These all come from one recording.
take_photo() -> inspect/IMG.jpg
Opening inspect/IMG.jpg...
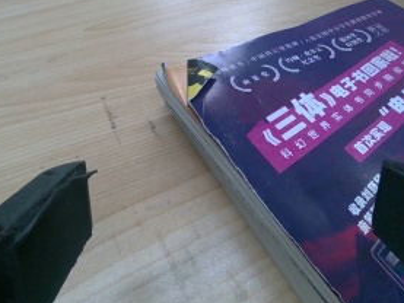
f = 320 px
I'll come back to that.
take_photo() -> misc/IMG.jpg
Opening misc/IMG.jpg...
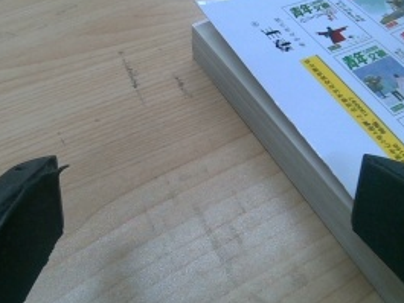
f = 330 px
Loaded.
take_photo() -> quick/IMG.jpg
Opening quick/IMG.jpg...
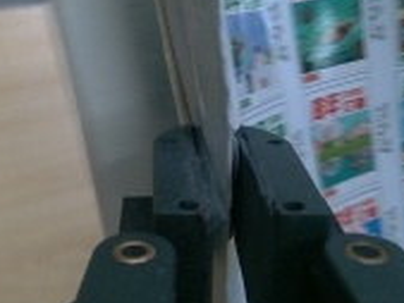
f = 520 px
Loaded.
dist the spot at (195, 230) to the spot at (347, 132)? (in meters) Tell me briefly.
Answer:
Estimated: 0.108 m.
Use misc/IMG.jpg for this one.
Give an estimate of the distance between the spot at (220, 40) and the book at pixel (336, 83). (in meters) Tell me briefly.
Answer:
I'd say 0.053 m.
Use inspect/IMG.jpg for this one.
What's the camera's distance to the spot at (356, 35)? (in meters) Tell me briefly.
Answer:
Close to 0.203 m.
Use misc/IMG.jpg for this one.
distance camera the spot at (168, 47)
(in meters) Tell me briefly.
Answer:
It's about 0.181 m away.
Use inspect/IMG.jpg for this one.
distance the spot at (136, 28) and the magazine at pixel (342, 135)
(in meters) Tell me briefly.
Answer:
About 0.176 m.
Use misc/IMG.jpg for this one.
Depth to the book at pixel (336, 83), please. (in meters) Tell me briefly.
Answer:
The camera is 0.138 m from the book at pixel (336, 83).
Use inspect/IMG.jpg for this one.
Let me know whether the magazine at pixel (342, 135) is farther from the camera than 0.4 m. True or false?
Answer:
False
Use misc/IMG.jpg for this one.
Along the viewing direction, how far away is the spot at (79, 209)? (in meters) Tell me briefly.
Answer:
Depth: 0.133 m.
